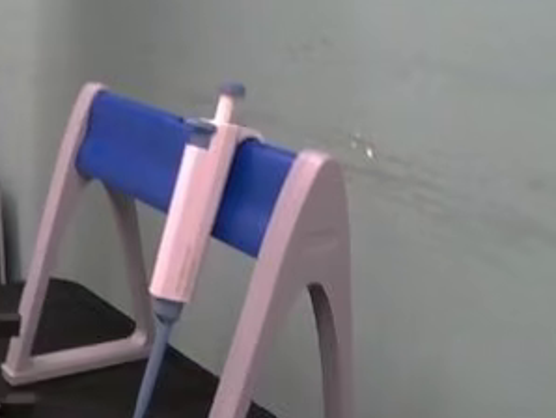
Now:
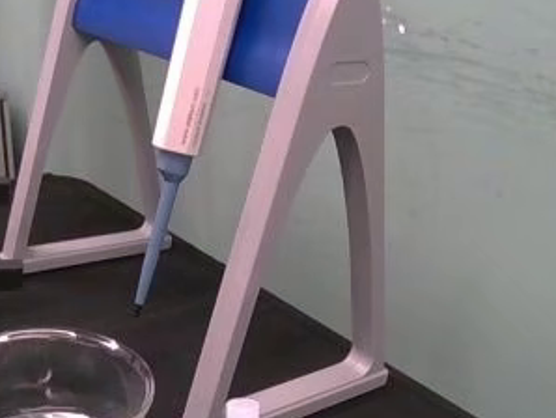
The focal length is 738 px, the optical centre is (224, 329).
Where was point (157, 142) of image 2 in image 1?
[154, 290]
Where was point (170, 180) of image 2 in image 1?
[165, 321]
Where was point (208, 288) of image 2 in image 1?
[197, 399]
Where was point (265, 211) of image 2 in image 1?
[249, 357]
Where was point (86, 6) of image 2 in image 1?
[88, 154]
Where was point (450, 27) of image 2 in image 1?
[412, 154]
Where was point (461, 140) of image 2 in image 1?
[425, 254]
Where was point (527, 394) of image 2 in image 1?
out of view
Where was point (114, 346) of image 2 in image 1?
out of view
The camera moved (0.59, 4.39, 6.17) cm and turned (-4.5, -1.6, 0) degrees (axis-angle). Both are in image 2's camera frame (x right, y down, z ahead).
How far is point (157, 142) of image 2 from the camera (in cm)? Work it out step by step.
In image 1: (154, 290)
Lens distortion: small
Without the rotation = (154, 290) rotated by (4.5, 1.6, 0) degrees = (174, 232)
Disparity in y = 232 - 142 = 90 px
Pixels from centre = 232 - 329 = -97 px
Depth = (focal length · move down - pixels from centre · move ahead) / disparity = (738 · 4.39 - (-97) · 6.17) / 90 = (3239.82 - (-598.49)) / 90 = 3838.31 / 90 = 42.6 cm
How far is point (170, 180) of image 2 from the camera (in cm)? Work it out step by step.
In image 1: (165, 321)
Lens distortion: small
Without the rotation = (165, 321) rotated by (4.5, 1.6, 0) degrees = (186, 263)
Disparity in y = 263 - 180 = 83 px
Pixels from centre = 263 - 329 = -66 px
Depth = (focal length · move down - pixels from centre · move ahead) / disparity = (738 · 4.39 - (-66) · 6.17) / 83 = (3239.82 - (-407.22)) / 83 = 3647.04 / 83 = 43.9 cm
